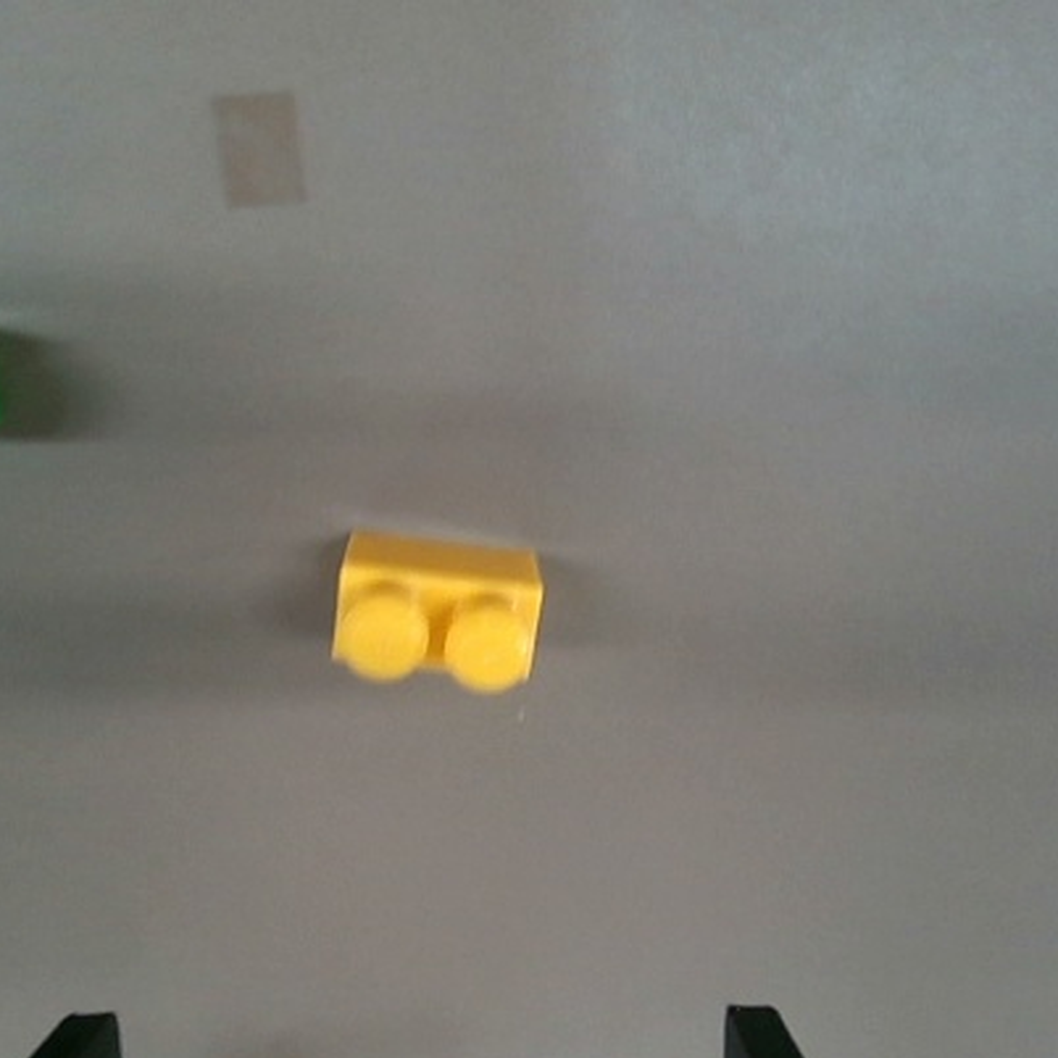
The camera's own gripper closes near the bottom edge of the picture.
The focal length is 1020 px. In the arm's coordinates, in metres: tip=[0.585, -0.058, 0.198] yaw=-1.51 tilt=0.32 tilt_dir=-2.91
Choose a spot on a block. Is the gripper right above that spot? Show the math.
Block: pixel (422, 604)
Going straight down, the gripper lands at: (427, 649)
Error right in the image ≈ -0.001 m
Error up in the image ≈ 0.009 m
Image right, in the arm's axes = (cos(yaw), sin(yaw)) = (cos(-1.51), sin(-1.51)) = (0.061, -0.998)
Image up, in the arm's axes = (-sin(yaw), cos(yaw)) = (0.998, 0.061)
Move = error right × image right + error up × image up = -0.001 × (0.061, -0.998) + 0.009 × (0.998, 0.061) = (0.009, 0.002) m
Target = tip + move = (0.585, -0.058) + (0.009, 0.002) = (0.594, -0.056) m
Length of the move = √(0.009² + 0.002²) = 0.009 m
Lined up (within 0.02 m)? 0.009 < 0.02, so yes
